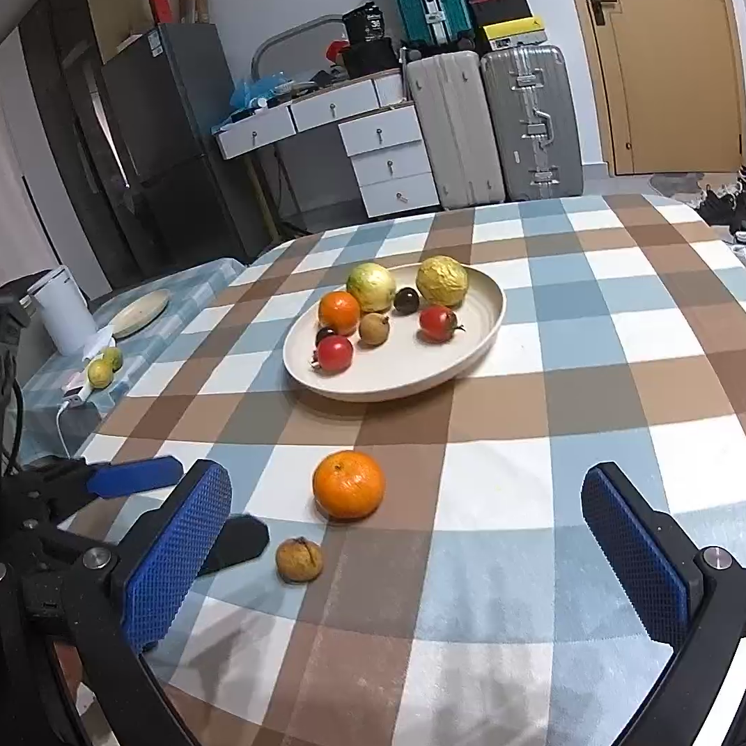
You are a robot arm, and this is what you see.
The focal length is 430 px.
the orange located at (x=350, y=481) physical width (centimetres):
4.1
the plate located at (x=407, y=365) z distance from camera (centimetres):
34.8
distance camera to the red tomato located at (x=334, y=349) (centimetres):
35.0
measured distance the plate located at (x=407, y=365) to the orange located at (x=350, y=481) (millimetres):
137
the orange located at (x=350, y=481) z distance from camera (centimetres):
22.9
